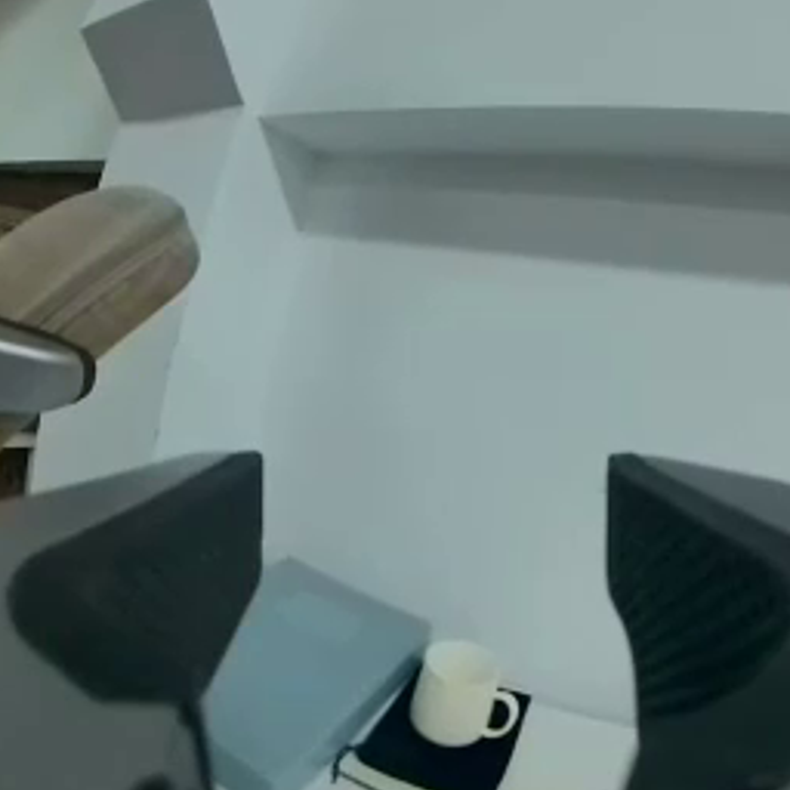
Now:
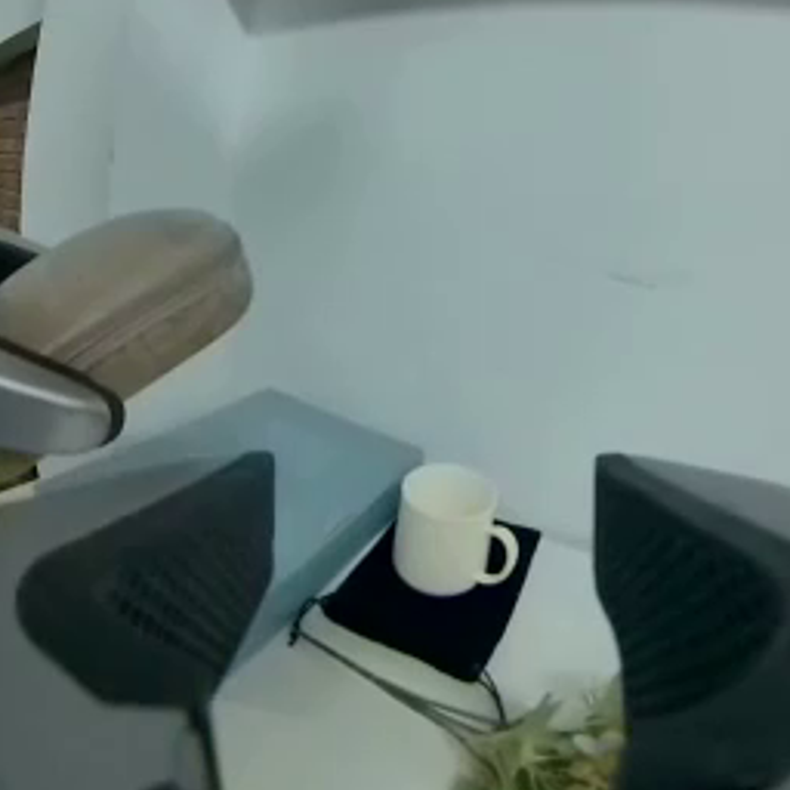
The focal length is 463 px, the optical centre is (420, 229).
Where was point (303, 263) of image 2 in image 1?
[332, 448]
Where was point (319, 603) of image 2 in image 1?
[352, 750]
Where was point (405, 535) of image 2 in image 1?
[422, 697]
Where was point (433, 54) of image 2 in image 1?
[465, 288]
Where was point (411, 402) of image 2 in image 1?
[422, 580]
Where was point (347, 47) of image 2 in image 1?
[390, 267]
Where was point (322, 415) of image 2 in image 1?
[341, 586]
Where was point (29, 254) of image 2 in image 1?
moved
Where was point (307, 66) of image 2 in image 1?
[352, 274]
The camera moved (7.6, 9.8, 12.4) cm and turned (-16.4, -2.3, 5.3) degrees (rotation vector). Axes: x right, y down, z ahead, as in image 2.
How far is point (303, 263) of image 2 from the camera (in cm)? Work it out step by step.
Same point in image 1: (332, 448)
Lens distortion: too large to triangulate
Depth by eye ≈ 63.0 cm
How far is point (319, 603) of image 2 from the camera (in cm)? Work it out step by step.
Same point in image 1: (352, 750)
Lens distortion: too large to triangulate
Depth by eye ≈ 32.5 cm
